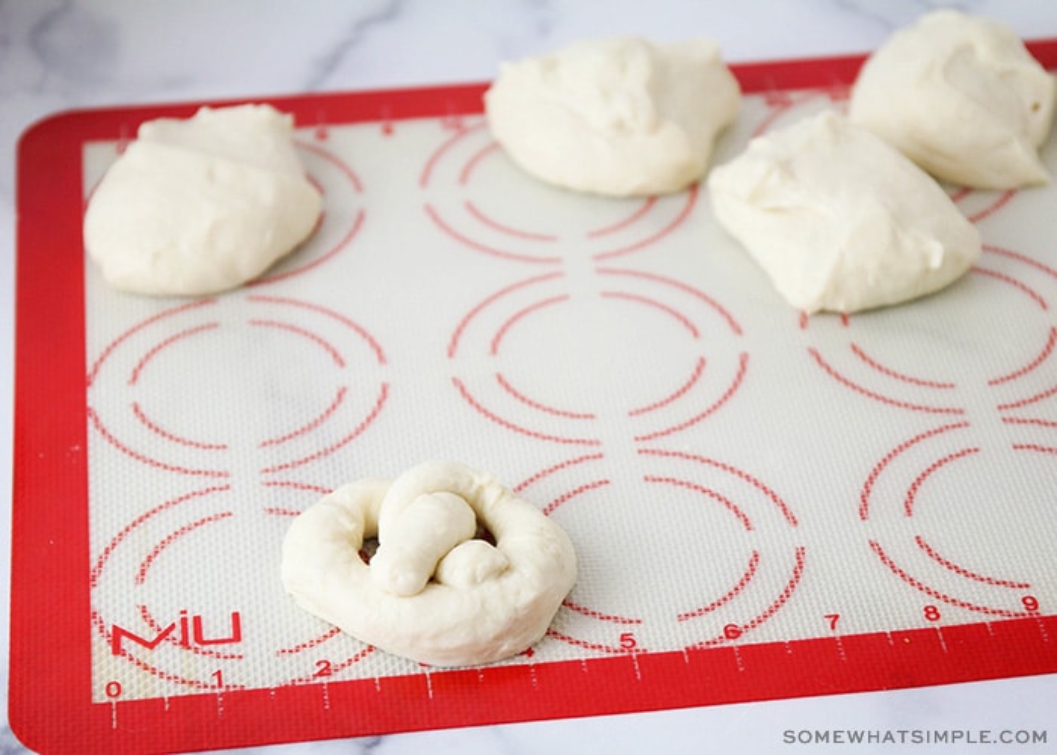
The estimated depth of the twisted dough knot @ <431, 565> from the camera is 59 centimeters.
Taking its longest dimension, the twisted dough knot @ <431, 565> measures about 7 centimeters.
